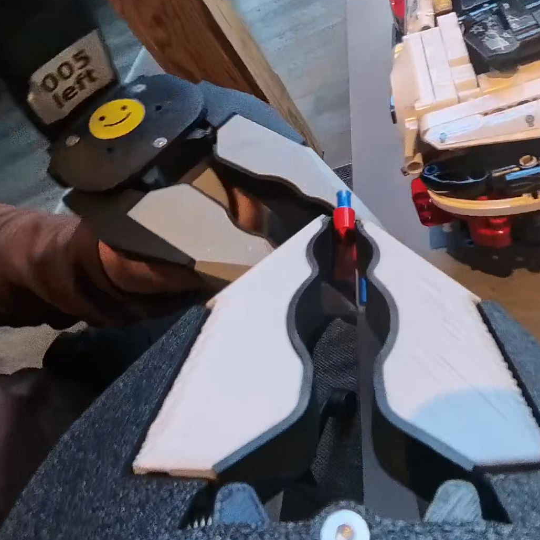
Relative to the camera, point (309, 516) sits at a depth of 25.0 centimetres.
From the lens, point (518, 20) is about 13.8 centimetres away.
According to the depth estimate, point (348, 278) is 14.7 centimetres from the camera.
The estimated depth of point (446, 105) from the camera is 14.6 centimetres.
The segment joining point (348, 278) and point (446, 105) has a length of 7.4 centimetres.
